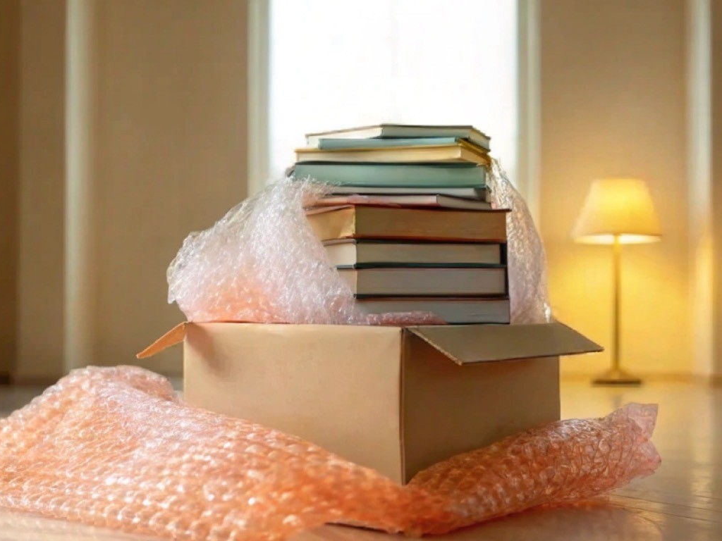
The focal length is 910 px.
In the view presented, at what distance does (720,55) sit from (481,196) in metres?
3.14

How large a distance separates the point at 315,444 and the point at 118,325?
3.19m

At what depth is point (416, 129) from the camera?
47.1 inches

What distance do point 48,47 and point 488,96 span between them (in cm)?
191

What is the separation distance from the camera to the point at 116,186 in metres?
4.07

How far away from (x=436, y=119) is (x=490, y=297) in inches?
122

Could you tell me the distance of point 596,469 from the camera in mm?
1092

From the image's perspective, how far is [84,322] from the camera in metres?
3.93

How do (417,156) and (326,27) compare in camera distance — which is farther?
(326,27)

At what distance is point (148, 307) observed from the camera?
4.04 metres

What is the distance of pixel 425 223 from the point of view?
1107 mm

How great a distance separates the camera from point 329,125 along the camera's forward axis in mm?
4170

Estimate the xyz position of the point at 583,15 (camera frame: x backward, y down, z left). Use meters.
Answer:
(-4.09, -1.15, -1.00)

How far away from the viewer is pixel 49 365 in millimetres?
3738

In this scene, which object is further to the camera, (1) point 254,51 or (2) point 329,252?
(1) point 254,51

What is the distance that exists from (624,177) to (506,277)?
3.11 meters

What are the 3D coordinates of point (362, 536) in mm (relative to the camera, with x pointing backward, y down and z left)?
(-914, 266, -2)

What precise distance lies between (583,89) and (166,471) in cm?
349

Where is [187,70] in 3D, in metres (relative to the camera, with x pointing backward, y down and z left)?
(-4.08, -0.89, 0.77)

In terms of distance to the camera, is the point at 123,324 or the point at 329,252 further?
the point at 123,324

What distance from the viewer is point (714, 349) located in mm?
3801
